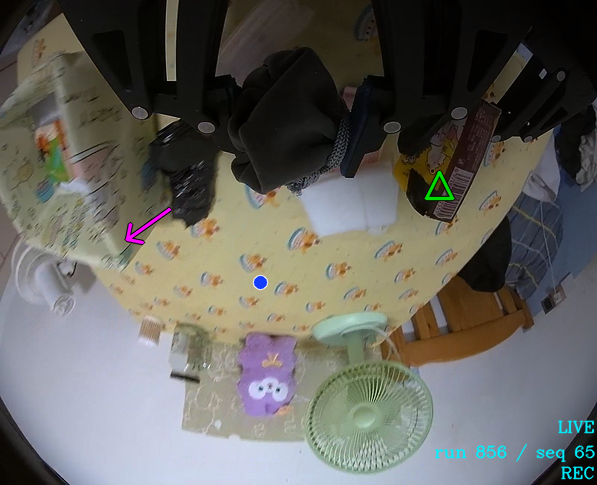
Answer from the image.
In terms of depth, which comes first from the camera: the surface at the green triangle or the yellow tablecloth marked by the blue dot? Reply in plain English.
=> The surface at the green triangle is nearer the lens.
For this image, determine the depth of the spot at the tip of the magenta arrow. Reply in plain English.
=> That's 14 centimetres.
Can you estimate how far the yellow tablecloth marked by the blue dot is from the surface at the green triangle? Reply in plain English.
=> Looks like 29 centimetres.
